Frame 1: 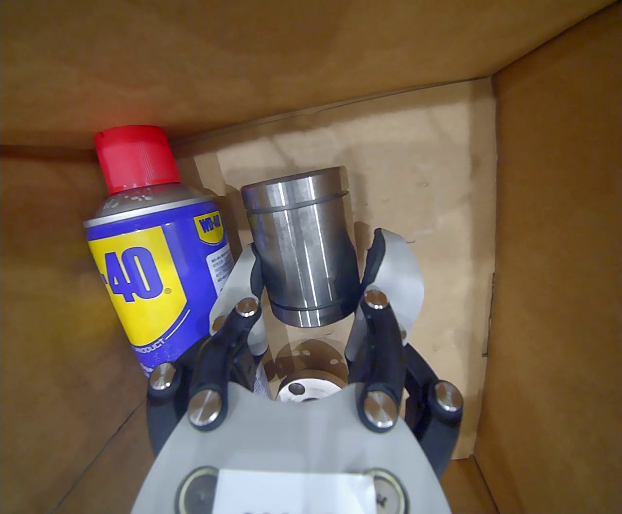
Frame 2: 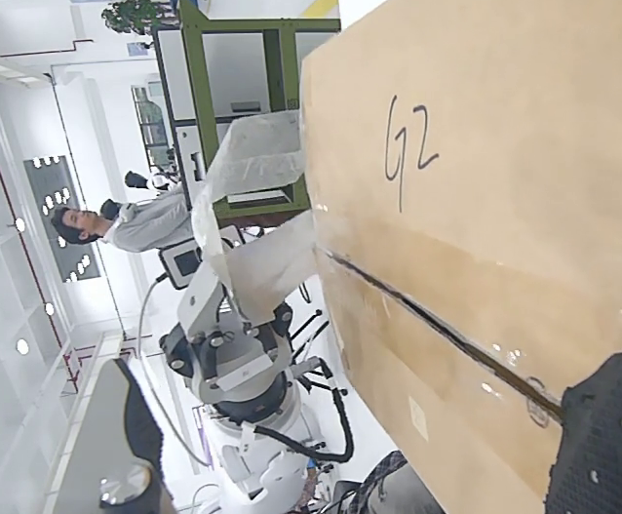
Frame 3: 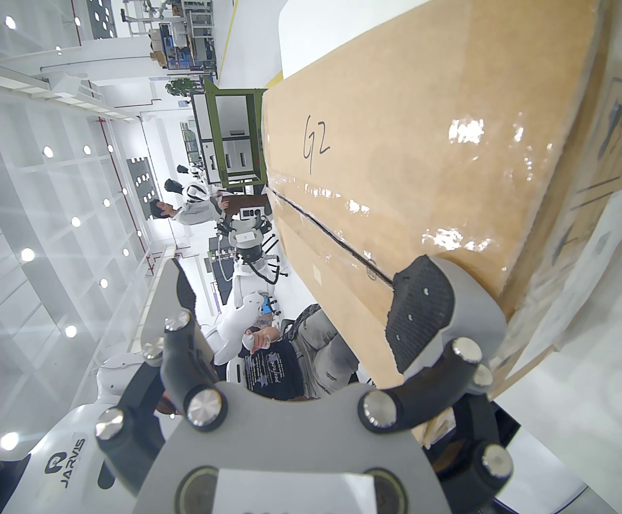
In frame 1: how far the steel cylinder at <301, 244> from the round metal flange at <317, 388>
roughly 115 millimetres
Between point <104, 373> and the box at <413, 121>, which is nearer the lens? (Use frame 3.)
the box at <413, 121>
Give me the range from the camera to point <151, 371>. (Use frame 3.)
roughly 80 millimetres
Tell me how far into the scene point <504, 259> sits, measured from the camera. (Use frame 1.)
roughly 130 millimetres
